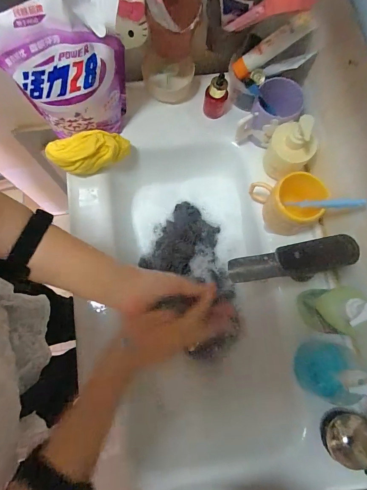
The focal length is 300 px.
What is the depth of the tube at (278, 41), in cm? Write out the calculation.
Opposite edges: (232, 74), (312, 17)
Actual size ~ 18.3 cm
Size in pixels = sqrt((312 - 232)**2 + (74 - 17)**2) = 98 px
Distance from the camera = focal length * actual size / size in pixels = 300 * 18.3 / 98 = 56.0 cm
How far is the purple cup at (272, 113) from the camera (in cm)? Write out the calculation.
Opposite edges: (265, 81), (265, 147)
Actual size ~ 12.7 cm
Size in pixels = 147 - 81 = 66 px
Distance from the camera = focal length * actual size / size in pixels = 300 * 12.7 / 66 = 57.7 cm
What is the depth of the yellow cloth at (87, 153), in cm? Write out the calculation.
Opposite edges: (53, 163), (128, 140)
Actual size ~ 14.9 cm
Size in pixels = sqrt((128 - 53)**2 + (163 - 140)**2) = 78 px
Distance from the camera = focal length * actual size / size in pixels = 300 * 14.9 / 78 = 57.3 cm
